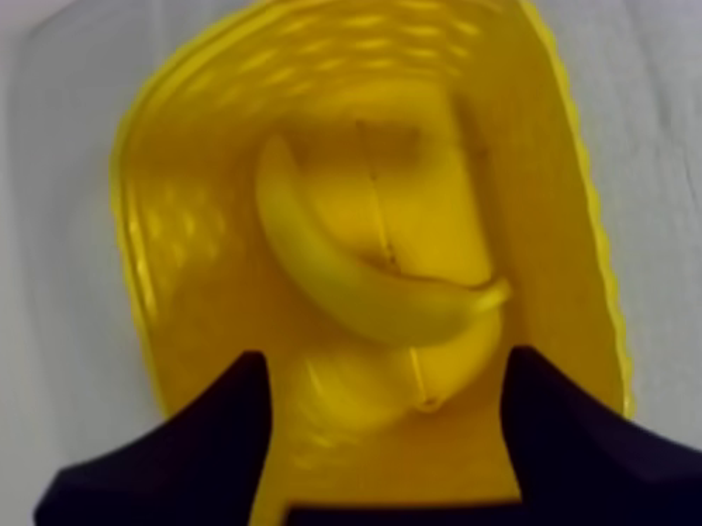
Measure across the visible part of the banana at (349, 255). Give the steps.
Actual span ≈ 14.1 cm
Edges: (256, 196), (465, 329)
Span in pixels = √((465 − 256)² + (329 − 196)²) = 248 px
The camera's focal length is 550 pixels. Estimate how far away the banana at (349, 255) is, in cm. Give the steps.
Distance = focal length × actual span ÷ span in pixels = 550 × 14.1 ÷ 248 = 31.3 cm
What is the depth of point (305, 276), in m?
0.30
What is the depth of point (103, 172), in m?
0.35
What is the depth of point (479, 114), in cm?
28.1
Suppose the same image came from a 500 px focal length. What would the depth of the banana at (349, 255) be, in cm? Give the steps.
Distance = focal length × actual span ÷ span in pixels = 500 × 14.1 ÷ 248 = 28.4 cm
